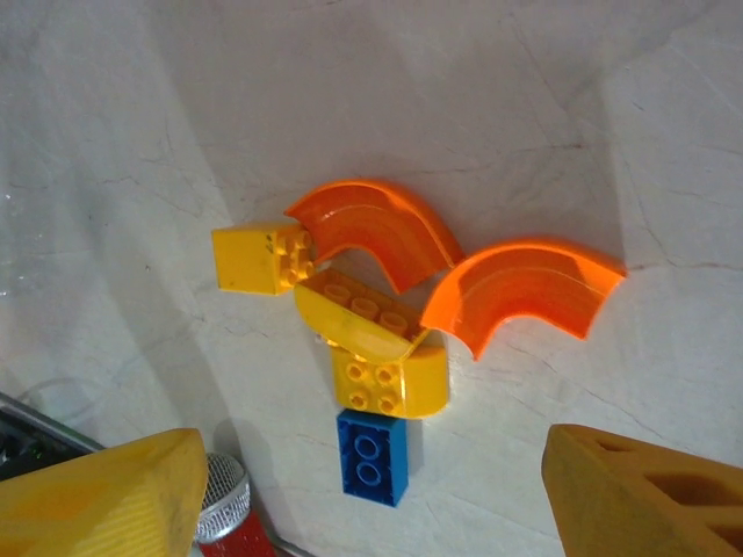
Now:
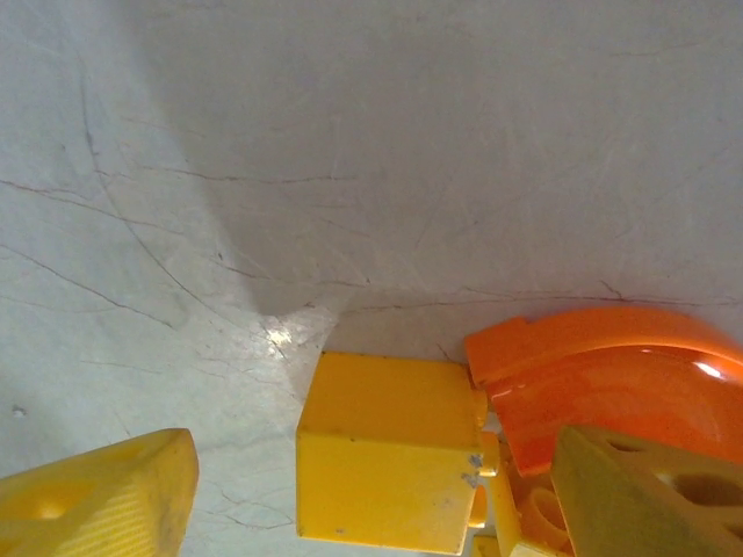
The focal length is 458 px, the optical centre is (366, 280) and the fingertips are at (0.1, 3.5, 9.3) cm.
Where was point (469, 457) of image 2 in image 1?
[266, 235]
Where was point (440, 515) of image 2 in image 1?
[264, 270]
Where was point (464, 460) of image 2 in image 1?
[265, 236]
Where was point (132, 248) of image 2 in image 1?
[182, 181]
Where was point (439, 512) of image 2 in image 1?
[263, 268]
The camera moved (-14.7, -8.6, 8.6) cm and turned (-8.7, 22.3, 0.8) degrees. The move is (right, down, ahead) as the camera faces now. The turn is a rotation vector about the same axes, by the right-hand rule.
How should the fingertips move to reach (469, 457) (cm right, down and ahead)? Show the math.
In image 1: (266, 235)
Lens distortion: small
With the camera's turn undone = (266, 235) rotated by (8.7, -22.3, -0.8) degrees = (41, 150)
Shift in x = 41 - 469 = -428 px
Pixels from centre = 41 - 366 = -325 px
Depth = (focal length * move right - pixels from centre * move ahead) / shift = (458 * (-14.7) - (-325) * 8.6) / (-428) = (-6732.6 - (-2795)) / (-428) = -3937.6 / (-428) = 9.2 cm
Right of the camera = (x - centre x) * depth / focal length = (469 - 366) * 9.2 / 458 = 2.1 cm
Down from the camera = (y - centre y) * depth / focal length = (457 - 280) * 9.2 / 458 = 3.6 cm
Offset = (right, down, depth) - fingertips = (2.1, 3.6, 9.2) - (0.1, 3.5, 9.3) = (2.0, 0.1, -0.1) cm
Between the fingers? yes
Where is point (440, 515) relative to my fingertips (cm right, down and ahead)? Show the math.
In image 1: (264, 270)
Lens distortion: small
With the camera's turn undone = (264, 270) rotated by (8.7, -22.3, -0.8) degrees = (42, 193)
Shift in x = 42 - 440 = -398 px
Pixels from centre = 42 - 366 = -324 px
Depth = (focal length * move right - pixels from centre * move ahead) / shift = (458 * (-14.7) - (-324) * 8.6) / (-398) = (-6732.6 - (-2786.4)) / (-398) = -3946.2 / (-398) = 9.9 cm
Right of the camera = (x - centre x) * depth / focal length = (440 - 366) * 9.9 / 458 = 1.6 cm
Down from the camera = (y - centre y) * depth / focal length = (515 - 280) * 9.9 / 458 = 5.1 cm
Offset = (right, down, depth) - fingertips = (1.6, 5.1, 9.9) - (0.1, 3.5, 9.3) = (1.5, 1.6, 0.6) cm
Between the fingers? maybe
